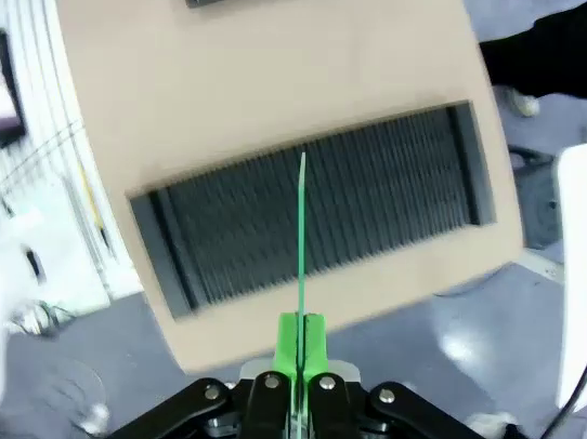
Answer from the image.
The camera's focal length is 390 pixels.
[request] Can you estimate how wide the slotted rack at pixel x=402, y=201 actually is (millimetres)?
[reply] Roughly 174 mm.
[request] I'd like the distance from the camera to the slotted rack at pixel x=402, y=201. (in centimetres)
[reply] Roughly 52.1 cm.
